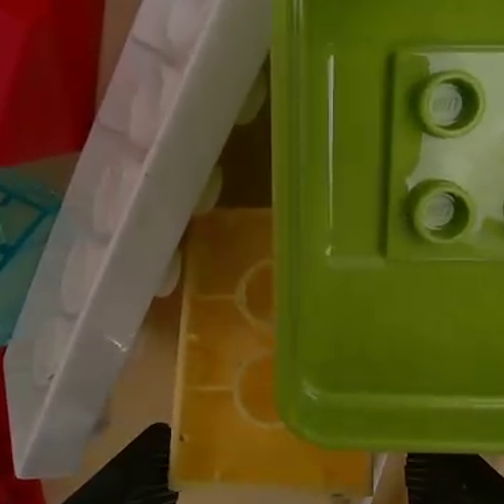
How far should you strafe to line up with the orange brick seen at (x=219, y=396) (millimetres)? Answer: Best guess: 12 mm to the left.
